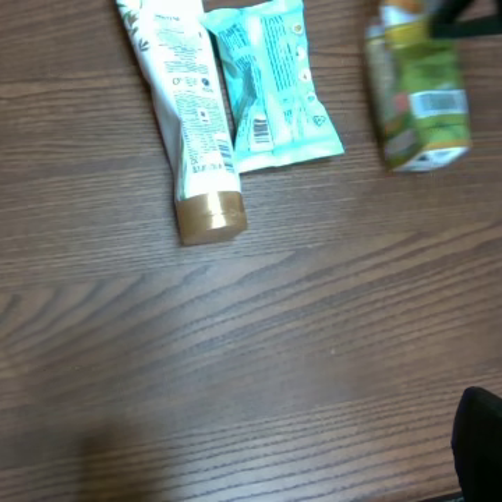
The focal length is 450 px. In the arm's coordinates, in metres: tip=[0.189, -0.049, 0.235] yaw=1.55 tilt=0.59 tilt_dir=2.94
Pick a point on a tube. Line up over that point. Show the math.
Tube: at (168, 34)
Spot straight below the gripper: (167, 335)
Error right in the picture ≈ -0.006 m
Error up in the picture ≈ 0.219 m
Picture right, in the arm's axes = (cos(yaw), sin(yaw)) = (cos(1.55), sin(1.55)) = (0.021, 1.000)
Picture up, in the arm's axes = (-sin(yaw), cos(yaw)) = (-1.000, 0.021)
Move = error right × picture right + error up × picture up = -0.006 × (0.021, 1.000) + 0.219 × (-1.000, 0.021) = (-0.219, -0.001) m
Target = tip + move = (0.189, -0.049) + (-0.219, -0.001) = (-0.030, -0.050) m
Length of the move = √((-0.219)² + (-0.001)²) = 0.219 m
Lined up already (within 0.02 m)? 0.219 ≥ 0.02, so no
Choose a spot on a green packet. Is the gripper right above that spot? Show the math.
Green packet: at (285, 137)
Spot straight below the gripper: (167, 335)
Error right in the picture ≈ 0.085 m
Error up in the picture ≈ 0.149 m
Picture right, in the arm's axes = (cos(yaw), sin(yaw)) = (cos(1.55), sin(1.55)) = (0.021, 1.000)
Picture up, in the arm's axes = (-sin(yaw), cos(yaw)) = (-1.000, 0.021)
Move = error right × picture right + error up × picture up = 0.085 × (0.021, 1.000) + 0.149 × (-1.000, 0.021) = (-0.147, 0.088) m
Target = tip + move = (0.189, -0.049) + (-0.147, 0.088) = (0.042, 0.039) m
Length of the move = √((-0.147)² + 0.088²) = 0.171 m
Lined up (within 0.02 m)? 0.171 ≥ 0.02, so no
